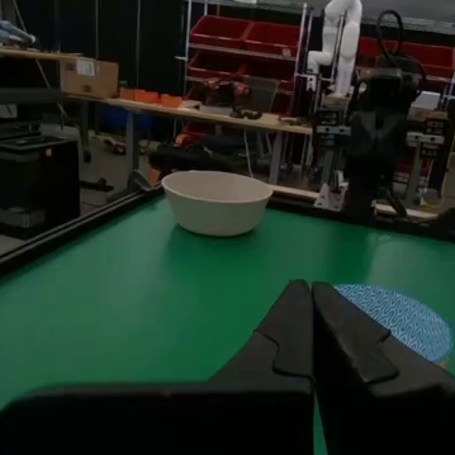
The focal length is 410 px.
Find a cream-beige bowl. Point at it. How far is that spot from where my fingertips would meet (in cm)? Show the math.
Where the fingertips would meet: pixel (320, 304), depth ≈ 11.0 cm
Cream-beige bowl: pixel (198, 202), depth ≈ 58.9 cm
Forward = object depth − fingertip depth = 58.9 − 11.0 = 47.9 cm
Right of the fingertips ≈ -13.0 cm
Down from the fingertips ≈ -6.2 cm
Distance = √(forward² + right² + down²) = √(47.9² + (-13.0)² + (-6.2)²) = 50.0 cm
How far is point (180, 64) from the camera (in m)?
3.678
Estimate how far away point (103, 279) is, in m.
0.470
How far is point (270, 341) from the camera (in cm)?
7.2
